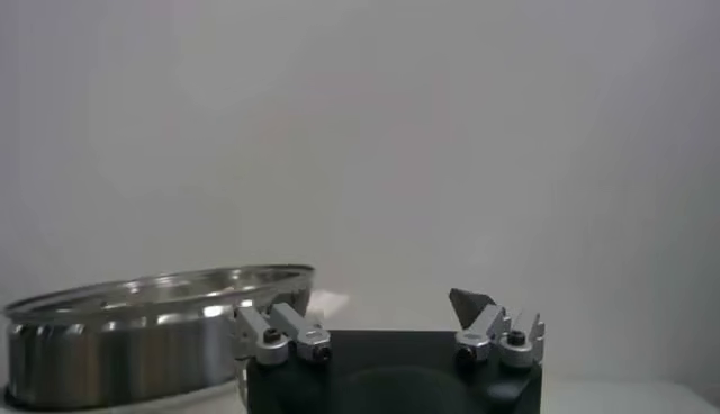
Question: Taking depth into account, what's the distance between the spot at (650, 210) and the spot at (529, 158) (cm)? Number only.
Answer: 18.2

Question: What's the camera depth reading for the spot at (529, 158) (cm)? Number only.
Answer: 56.0

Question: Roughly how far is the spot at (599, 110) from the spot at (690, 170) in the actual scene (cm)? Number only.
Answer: 14.9

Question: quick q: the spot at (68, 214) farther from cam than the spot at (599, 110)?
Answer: yep

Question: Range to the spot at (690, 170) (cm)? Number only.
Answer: 51.7

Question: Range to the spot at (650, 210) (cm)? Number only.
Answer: 52.8

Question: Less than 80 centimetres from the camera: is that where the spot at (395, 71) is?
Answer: yep

